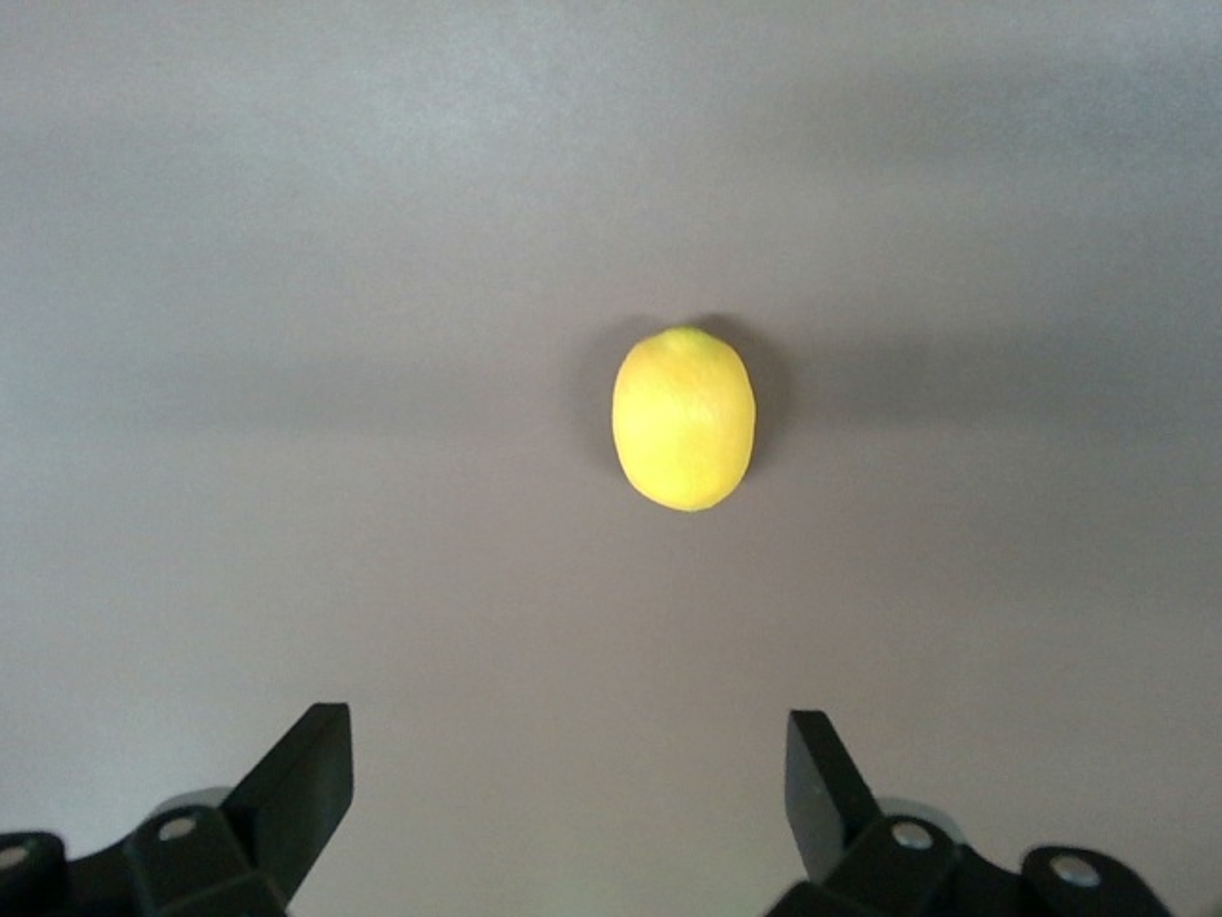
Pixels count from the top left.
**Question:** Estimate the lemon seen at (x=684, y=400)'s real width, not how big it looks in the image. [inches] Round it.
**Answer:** Around 2 inches, I'd say.

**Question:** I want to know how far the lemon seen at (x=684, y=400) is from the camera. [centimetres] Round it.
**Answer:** Around 30 centimetres.

